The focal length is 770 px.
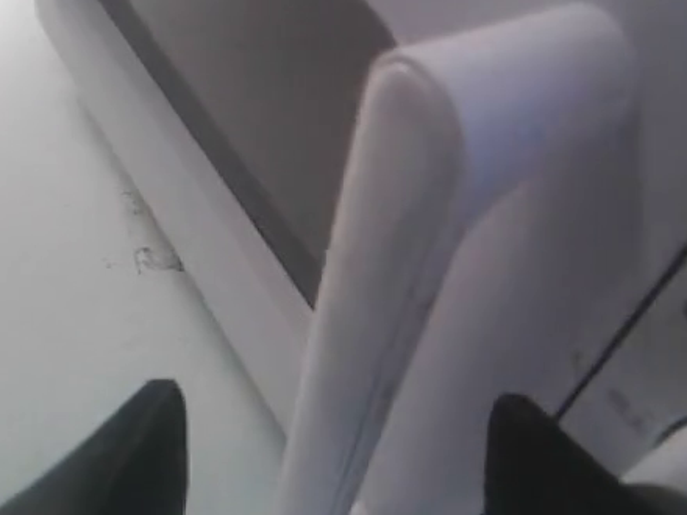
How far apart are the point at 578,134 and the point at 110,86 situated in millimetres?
269

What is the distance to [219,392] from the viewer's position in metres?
0.307

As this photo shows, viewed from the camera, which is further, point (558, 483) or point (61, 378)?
point (61, 378)

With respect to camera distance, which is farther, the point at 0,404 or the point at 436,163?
the point at 0,404

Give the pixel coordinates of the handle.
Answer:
(375, 292)

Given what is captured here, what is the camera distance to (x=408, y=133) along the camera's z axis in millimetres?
91

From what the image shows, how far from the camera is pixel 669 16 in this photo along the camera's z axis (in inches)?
3.53

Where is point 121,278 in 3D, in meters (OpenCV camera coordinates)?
(-0.096, 0.009, 0.334)

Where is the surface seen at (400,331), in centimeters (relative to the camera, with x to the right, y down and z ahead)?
(0.8, 1.1, 11.5)

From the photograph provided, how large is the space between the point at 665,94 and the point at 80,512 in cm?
8.2

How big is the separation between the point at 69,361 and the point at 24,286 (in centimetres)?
4.3

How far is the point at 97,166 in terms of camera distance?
372 mm

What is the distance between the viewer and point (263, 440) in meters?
0.297

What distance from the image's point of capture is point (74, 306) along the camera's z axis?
323 mm

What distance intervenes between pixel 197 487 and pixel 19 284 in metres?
0.119

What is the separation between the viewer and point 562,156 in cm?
10.1

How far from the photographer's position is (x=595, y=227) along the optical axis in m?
0.108
